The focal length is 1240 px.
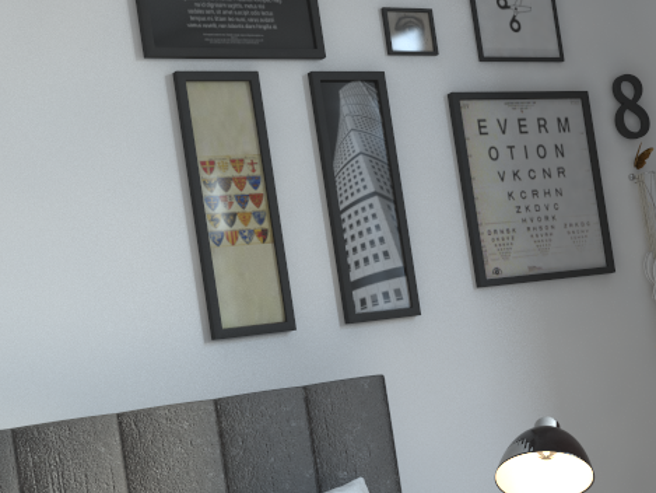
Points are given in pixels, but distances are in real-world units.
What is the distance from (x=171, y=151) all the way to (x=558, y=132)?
0.89 metres

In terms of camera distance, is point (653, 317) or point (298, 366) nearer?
point (298, 366)

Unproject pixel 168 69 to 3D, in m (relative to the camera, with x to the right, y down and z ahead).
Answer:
(-0.29, -0.33, 2.38)

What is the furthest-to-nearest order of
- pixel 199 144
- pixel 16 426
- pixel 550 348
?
pixel 550 348 > pixel 199 144 > pixel 16 426

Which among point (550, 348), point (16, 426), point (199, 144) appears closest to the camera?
point (16, 426)

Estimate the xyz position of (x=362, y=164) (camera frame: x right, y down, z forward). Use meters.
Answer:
(0.07, -0.16, 2.51)

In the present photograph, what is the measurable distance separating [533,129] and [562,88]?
0.14 meters

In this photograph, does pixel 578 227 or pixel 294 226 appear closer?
pixel 294 226

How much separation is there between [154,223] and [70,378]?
0.32 m

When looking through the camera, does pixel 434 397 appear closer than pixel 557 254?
Yes

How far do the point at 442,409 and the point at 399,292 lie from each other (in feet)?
0.84

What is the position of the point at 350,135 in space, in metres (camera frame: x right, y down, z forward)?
(0.05, -0.22, 2.51)

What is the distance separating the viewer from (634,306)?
277 centimetres

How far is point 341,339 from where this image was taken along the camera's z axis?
2.44 metres

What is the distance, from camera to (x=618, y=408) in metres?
2.70

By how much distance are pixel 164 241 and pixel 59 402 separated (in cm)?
35

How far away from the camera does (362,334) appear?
8.08 ft

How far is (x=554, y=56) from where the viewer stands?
9.12 ft

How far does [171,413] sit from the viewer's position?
82.6 inches

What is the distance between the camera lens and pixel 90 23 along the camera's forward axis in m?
2.34

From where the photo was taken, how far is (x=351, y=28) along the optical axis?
2571mm

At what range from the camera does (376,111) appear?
100 inches

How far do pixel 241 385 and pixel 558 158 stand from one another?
0.90m
